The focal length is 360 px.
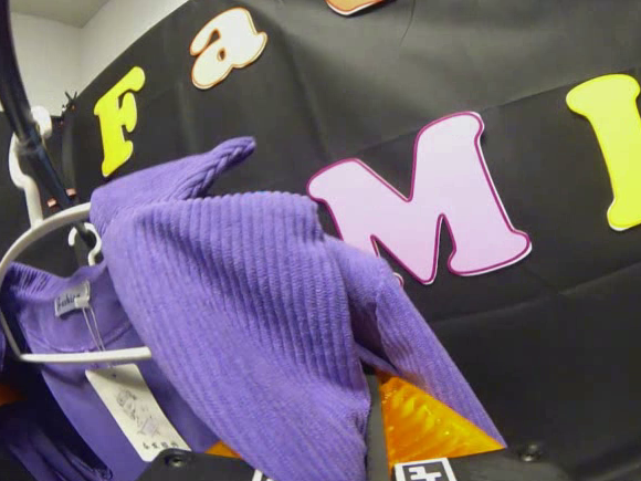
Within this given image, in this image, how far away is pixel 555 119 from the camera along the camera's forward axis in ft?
1.502

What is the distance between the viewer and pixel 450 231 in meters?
0.564

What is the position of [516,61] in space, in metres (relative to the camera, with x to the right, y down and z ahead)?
(0.340, -0.348, 0.472)

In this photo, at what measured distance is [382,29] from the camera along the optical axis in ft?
1.875

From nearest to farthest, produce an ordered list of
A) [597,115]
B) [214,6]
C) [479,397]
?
[597,115] < [479,397] < [214,6]

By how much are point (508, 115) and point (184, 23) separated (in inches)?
36.35

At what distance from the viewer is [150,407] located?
6.76 inches

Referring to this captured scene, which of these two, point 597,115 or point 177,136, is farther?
point 177,136

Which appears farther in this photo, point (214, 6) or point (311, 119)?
point (214, 6)

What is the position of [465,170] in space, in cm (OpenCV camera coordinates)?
(24.0, -12.8, 53.8)

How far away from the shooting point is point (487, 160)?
1.708 ft

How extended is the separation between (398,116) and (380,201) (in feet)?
0.580

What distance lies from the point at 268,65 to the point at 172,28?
0.456 metres

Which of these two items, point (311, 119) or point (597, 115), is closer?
point (597, 115)

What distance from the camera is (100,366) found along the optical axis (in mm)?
177

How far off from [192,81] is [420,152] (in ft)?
2.046

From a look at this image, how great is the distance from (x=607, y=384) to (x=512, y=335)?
0.817 feet

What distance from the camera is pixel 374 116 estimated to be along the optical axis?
23.62 inches

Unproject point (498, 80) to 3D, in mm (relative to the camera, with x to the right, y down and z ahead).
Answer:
(305, -308, 493)

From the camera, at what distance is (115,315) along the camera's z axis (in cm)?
18.0

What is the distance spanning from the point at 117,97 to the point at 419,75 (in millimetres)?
946

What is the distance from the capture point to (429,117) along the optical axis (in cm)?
55.7

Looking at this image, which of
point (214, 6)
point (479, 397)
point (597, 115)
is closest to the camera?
point (597, 115)
